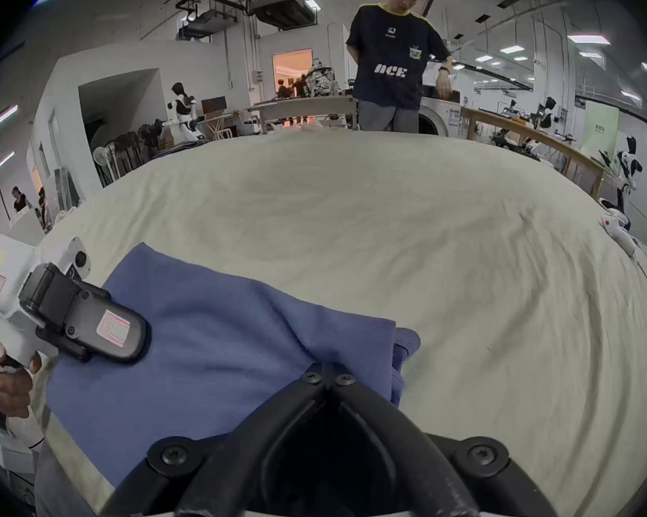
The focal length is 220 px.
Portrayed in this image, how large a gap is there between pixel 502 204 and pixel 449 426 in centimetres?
32.5

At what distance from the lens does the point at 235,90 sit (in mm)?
4447

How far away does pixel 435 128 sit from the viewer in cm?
113.8

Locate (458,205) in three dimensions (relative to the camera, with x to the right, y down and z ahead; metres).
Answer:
(0.180, -0.073, 0.257)

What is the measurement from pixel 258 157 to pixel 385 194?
13.77 inches

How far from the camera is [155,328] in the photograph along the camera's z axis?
0.182m

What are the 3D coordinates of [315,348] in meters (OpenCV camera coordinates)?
(-0.007, 0.068, 0.159)

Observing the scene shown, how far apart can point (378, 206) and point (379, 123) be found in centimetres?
101.6

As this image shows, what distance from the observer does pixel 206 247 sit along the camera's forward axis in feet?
0.712

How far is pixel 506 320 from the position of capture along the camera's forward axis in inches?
4.99

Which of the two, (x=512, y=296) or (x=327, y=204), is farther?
(x=327, y=204)

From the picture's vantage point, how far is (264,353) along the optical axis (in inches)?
6.56

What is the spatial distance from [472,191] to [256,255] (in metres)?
0.333

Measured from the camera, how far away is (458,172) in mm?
365

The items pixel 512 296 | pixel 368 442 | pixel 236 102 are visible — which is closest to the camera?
pixel 368 442

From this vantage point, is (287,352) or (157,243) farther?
(157,243)

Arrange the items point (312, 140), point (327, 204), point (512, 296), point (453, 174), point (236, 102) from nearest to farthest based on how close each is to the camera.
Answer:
point (512, 296) → point (327, 204) → point (453, 174) → point (312, 140) → point (236, 102)

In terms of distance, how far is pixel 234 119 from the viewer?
15.105 feet

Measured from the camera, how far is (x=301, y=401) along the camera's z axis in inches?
4.25

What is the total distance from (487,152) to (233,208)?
0.806 meters

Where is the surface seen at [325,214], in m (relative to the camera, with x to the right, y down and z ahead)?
(0.002, -0.050, 0.249)

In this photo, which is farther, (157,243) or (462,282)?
(157,243)

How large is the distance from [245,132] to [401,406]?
6.067 meters
